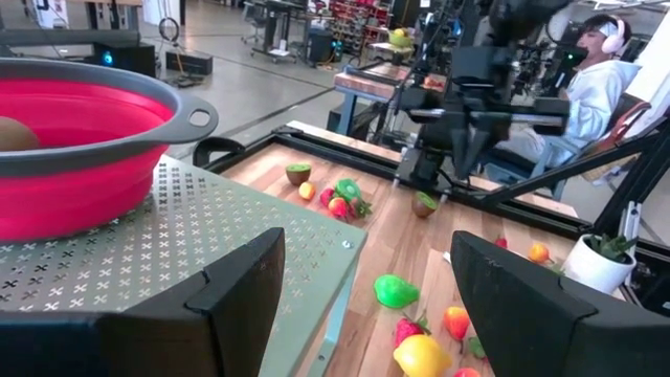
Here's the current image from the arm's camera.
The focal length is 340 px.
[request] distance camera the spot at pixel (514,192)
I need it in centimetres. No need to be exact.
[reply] It's roughly 69 cm from the lens.
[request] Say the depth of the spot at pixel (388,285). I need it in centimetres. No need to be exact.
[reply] 44 cm from the camera.
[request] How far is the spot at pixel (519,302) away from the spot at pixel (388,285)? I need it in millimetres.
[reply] About 385 mm, straight-line.
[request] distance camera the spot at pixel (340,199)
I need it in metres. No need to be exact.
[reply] 0.59 m from the camera.
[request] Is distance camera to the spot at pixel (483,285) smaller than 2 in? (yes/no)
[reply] No.
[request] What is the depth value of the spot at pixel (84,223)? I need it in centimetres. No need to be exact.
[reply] Somewhere near 23 cm.
